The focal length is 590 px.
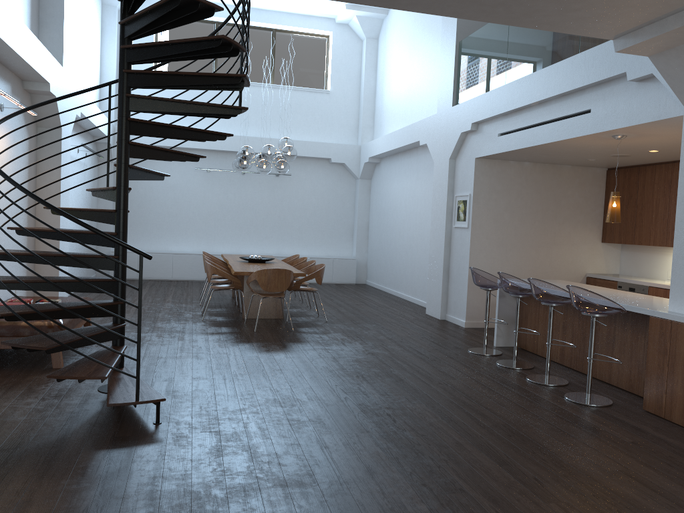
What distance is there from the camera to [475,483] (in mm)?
3413

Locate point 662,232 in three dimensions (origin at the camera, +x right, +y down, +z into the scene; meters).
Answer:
(4.36, -0.32, 8.07)

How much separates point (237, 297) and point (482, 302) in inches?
179

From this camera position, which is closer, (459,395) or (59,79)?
(459,395)

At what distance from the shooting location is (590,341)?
5.21 meters

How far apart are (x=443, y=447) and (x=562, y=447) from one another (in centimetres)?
84

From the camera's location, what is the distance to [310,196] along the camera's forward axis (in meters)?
14.4

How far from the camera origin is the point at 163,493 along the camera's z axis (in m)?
3.12

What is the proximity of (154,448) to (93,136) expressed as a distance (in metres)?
9.98

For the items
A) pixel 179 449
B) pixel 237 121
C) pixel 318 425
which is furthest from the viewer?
pixel 237 121

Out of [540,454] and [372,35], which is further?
[372,35]

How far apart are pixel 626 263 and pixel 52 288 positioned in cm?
813

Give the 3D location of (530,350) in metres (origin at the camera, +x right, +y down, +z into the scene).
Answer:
(2.29, 1.14, 7.20)

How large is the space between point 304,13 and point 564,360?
34.9 ft

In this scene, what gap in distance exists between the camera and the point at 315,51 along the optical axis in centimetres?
1451

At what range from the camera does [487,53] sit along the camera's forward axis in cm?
827

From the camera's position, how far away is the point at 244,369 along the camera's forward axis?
18.9ft

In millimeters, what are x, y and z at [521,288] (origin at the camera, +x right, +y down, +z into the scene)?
(1885, 333, 6224)

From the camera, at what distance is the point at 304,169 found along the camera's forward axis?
14.3 m

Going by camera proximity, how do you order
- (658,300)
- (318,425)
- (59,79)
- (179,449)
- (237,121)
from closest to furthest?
1. (179,449)
2. (318,425)
3. (658,300)
4. (59,79)
5. (237,121)

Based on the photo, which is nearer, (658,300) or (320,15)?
(658,300)

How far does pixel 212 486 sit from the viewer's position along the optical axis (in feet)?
10.6

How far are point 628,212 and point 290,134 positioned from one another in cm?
802
